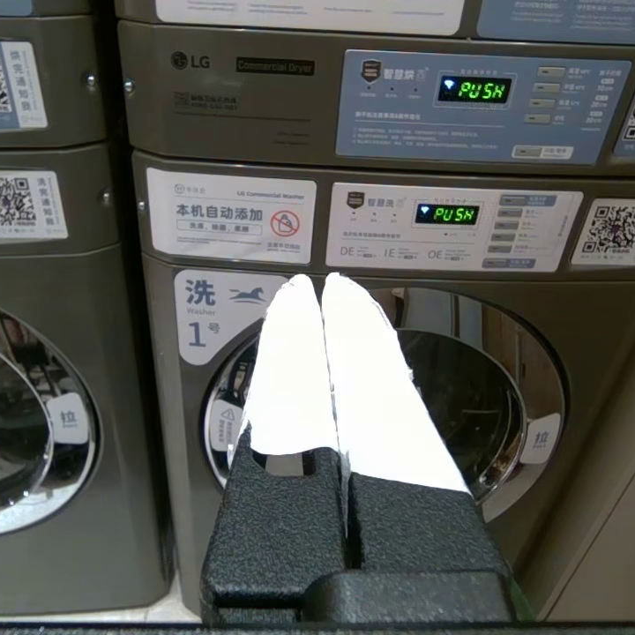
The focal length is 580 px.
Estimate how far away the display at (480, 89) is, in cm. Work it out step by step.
True size ≈ 6.6 cm
Endpoints: (440, 88), (509, 91)
Size in pixels = √((509 - 440)² + (91 - 88)²) = 69 px
Depth = focal length × true size / size in pixels = 580 × 6.6 / 69 = 55.5 cm
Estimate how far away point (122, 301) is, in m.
0.758
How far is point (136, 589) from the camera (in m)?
1.130
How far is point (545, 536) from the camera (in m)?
1.054
